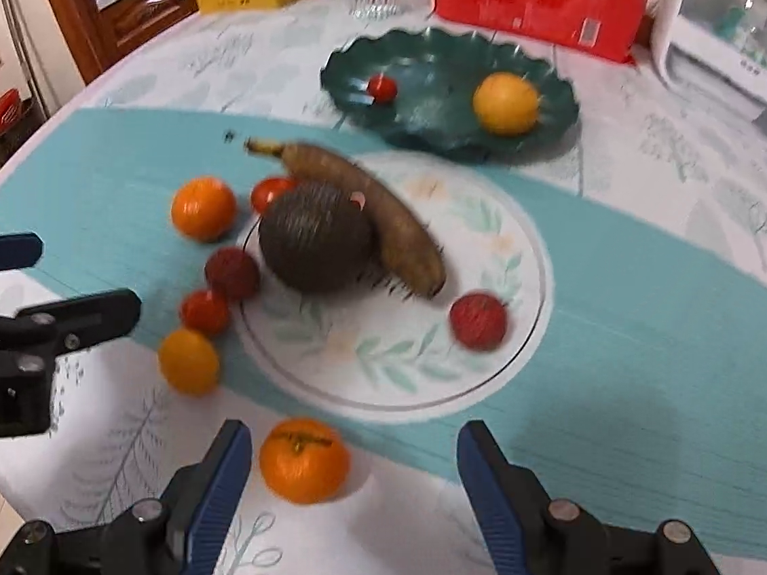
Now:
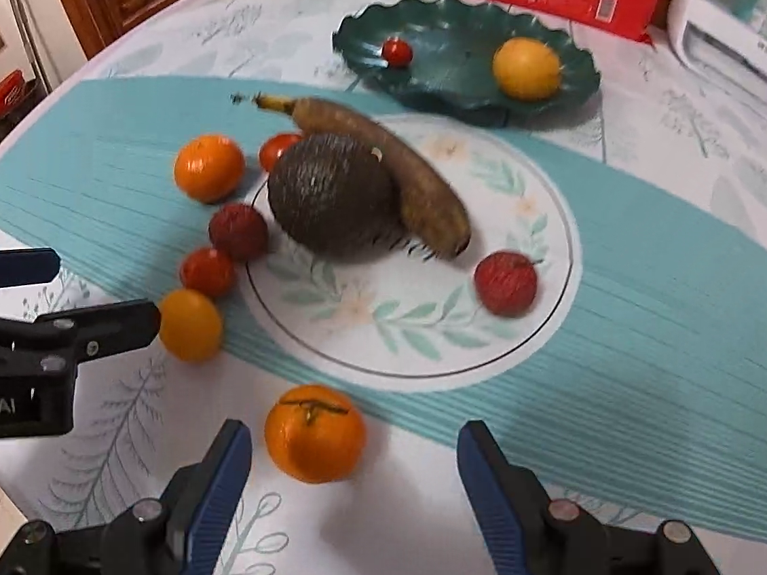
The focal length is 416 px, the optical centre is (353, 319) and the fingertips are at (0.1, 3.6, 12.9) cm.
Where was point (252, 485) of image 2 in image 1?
[247, 505]
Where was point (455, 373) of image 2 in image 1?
[432, 405]
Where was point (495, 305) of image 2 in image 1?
[469, 341]
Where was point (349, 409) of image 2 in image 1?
[334, 440]
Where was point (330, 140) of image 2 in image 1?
[316, 192]
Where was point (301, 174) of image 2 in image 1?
[288, 224]
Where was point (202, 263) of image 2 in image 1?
[199, 305]
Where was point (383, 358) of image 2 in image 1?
[365, 392]
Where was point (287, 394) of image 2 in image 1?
[279, 425]
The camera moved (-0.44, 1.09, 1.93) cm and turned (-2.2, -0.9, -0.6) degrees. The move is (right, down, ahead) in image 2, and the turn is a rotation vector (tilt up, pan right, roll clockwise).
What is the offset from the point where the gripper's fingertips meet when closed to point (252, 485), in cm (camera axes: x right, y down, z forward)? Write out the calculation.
Same point in image 1: (247, 505)
Lens distortion: too large to triangulate
Depth by eye ~ 16.9 cm
Right of the camera ~ -4.5 cm
Down from the camera ~ 7.3 cm
Offset = (right, down, depth) - fingertips = (-4.5, 7.3, 16.9) - (0.1, 3.6, 12.9) = (-4.6, 3.7, 4.0) cm
Between the fingers? no
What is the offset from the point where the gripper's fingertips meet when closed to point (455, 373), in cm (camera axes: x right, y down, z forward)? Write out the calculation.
Same point in image 1: (432, 405)
Lens distortion: small
Without the rotation = (432, 405) rotated by (2.2, 0.9, 0.6) degrees = (437, 390)
Shift in x = 437 - 455 = -18 px
Pixels from centre = 437 - 353 = 84 px
Depth = (focal length * move right - pixels from centre * move ahead) / shift = (416 * (-0.44) - 84 * 1.93) / (-18) = (-183.04 - 162.12) / (-18) = -345.16 / (-18) = 19.2 cm
Right of the camera = (x - centre x) * depth / focal length = (455 - 353) * 19.2 / 416 = 4.7 cm
Down from the camera = (y - centre y) * depth / focal length = (373 - 319) * 19.2 / 416 = 2.5 cm
Offset = (right, down, depth) - fingertips = (4.7, 2.5, 19.2) - (0.1, 3.6, 12.9) = (4.6, -1.1, 6.3) cm
Between the fingers? no
